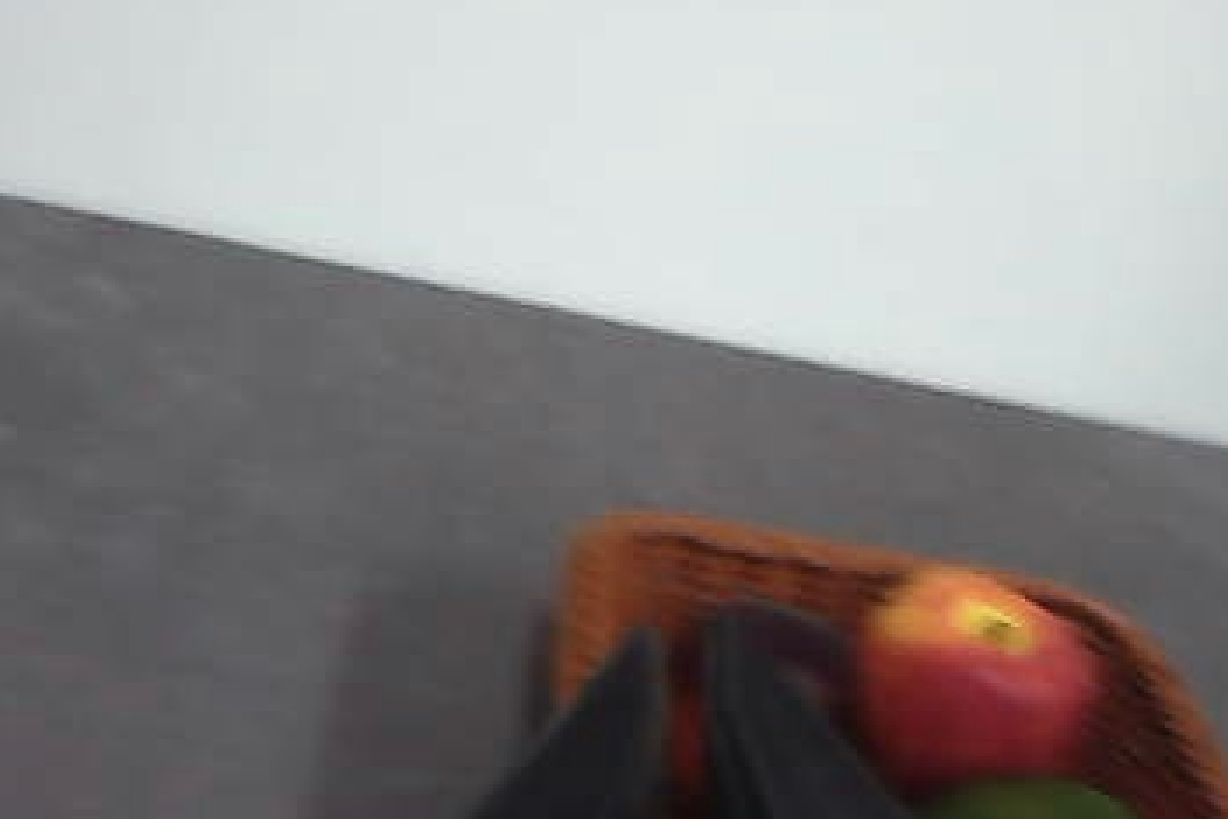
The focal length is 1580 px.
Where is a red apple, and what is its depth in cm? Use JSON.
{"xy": [977, 684], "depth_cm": 44.9}
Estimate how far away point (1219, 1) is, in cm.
75.4
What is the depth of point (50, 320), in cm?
65.6
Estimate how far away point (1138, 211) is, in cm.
79.8
